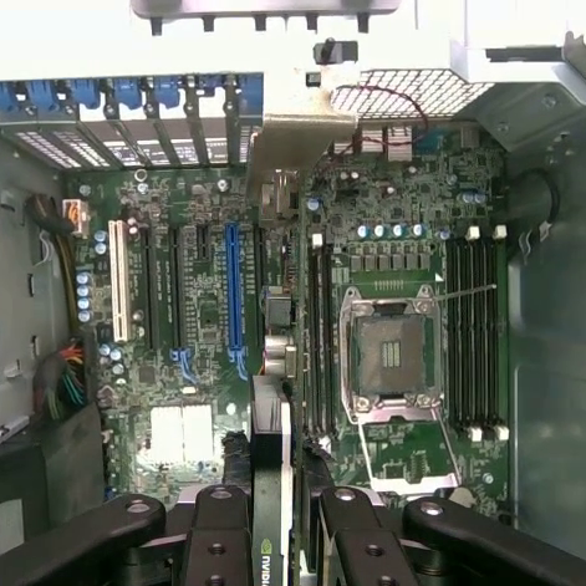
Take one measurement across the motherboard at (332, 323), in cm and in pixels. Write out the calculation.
Physical size ≈ 31.3 cm
Opposite edges: (81, 329), (503, 320)
Apparent size = √((503 − 81)² + (329 − 320)²) = 422 px
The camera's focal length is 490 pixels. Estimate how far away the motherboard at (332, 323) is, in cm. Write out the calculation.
Distance from the camera = focal length × physical size / apparent size = 490 × 31.3 / 422 = 36.3 cm
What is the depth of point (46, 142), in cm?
27.9
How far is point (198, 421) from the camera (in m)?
0.36
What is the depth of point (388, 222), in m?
0.36
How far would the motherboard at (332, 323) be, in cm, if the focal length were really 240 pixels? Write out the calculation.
Distance from the camera = focal length × physical size / apparent size = 240 × 31.3 / 422 = 17.8 cm
